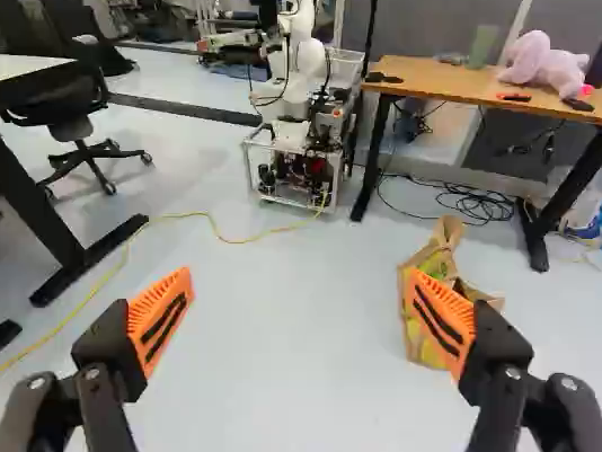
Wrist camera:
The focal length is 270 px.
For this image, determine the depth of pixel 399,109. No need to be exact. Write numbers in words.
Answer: One thousand four hundred thirty millimetres.
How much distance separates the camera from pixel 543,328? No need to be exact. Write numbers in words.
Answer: One thousand forty-two millimetres.
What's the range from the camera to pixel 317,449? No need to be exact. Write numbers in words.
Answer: Seven hundred eighty-two millimetres.
